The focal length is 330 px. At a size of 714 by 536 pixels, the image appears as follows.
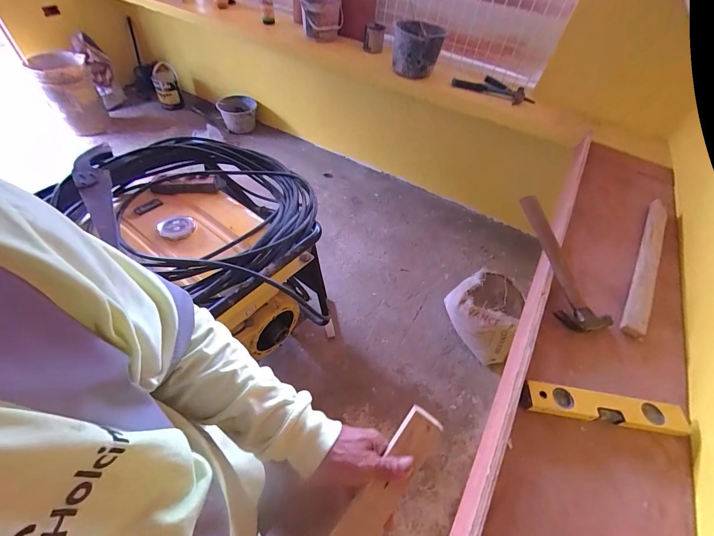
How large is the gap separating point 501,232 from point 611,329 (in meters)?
1.332

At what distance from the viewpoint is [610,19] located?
1.170 metres

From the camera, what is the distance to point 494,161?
1.855m

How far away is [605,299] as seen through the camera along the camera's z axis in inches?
30.77

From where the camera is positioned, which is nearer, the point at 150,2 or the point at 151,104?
the point at 150,2

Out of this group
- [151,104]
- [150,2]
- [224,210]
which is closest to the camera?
[224,210]

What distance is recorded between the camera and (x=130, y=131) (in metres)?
2.125

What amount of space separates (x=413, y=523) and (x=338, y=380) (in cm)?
53.7

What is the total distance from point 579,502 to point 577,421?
5.10 inches

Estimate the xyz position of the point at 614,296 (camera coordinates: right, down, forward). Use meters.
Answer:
(0.618, 0.068, 0.788)

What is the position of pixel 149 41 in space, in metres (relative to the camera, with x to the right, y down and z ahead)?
(-1.248, -1.362, 1.975)

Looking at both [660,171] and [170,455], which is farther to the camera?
[660,171]

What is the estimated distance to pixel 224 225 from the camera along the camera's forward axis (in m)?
0.952

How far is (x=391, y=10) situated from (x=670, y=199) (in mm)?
1379

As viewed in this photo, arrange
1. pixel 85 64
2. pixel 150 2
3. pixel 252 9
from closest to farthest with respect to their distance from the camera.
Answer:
1. pixel 150 2
2. pixel 252 9
3. pixel 85 64

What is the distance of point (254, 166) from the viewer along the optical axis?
114.0cm

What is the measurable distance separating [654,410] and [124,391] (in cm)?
82.0

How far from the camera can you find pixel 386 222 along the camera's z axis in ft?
6.527

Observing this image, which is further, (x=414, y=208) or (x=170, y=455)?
(x=414, y=208)

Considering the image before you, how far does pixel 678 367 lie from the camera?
67.8cm

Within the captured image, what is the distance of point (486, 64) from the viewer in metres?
1.535

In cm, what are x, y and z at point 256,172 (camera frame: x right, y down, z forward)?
(-33.2, -31.5, 108.6)

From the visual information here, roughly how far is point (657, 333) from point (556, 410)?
1.141 ft
